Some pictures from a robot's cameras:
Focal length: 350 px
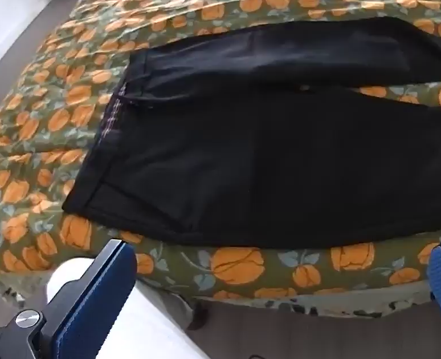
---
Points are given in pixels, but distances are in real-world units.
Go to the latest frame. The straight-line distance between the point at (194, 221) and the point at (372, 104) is 27.1 centimetres.
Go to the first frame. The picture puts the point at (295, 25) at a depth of 56.7 centimetres.
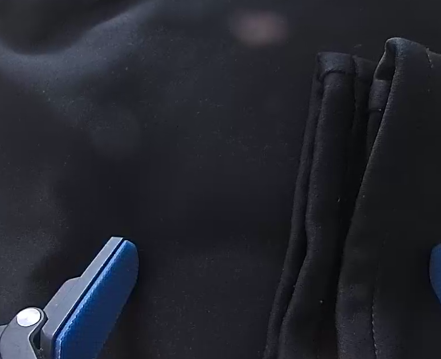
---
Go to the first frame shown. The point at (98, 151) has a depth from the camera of 45.8 centimetres.
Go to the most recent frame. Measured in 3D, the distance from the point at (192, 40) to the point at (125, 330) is 11.2 centimetres.
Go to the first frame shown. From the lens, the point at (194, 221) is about 37.3 centimetres away.
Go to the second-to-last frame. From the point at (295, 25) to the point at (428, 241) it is 43.2 centimetres.
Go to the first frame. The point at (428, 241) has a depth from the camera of 31.5 centimetres.
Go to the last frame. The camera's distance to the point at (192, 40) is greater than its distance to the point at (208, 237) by 2.2 centimetres.
